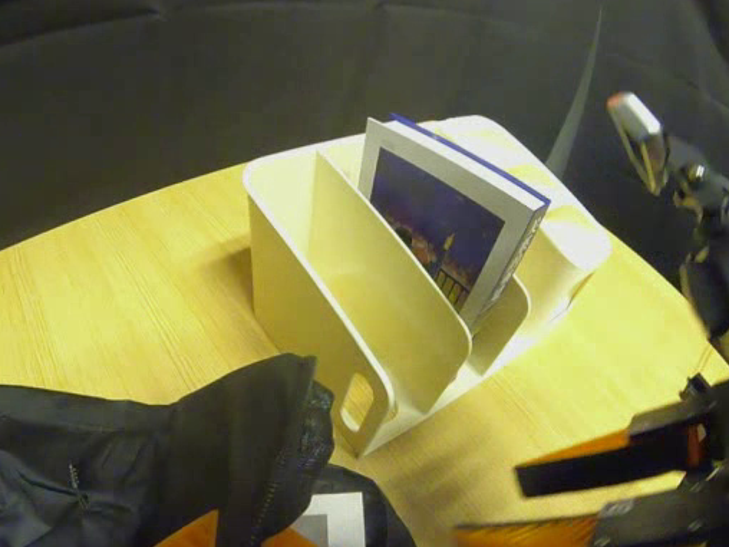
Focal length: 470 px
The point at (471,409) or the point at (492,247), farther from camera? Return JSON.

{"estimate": "point at (471,409)"}

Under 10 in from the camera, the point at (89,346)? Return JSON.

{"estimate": false}

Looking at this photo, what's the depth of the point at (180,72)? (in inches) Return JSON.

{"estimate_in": 18.5}

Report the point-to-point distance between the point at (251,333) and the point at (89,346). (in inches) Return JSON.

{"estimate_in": 7.1}

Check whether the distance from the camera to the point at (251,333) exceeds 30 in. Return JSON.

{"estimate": false}

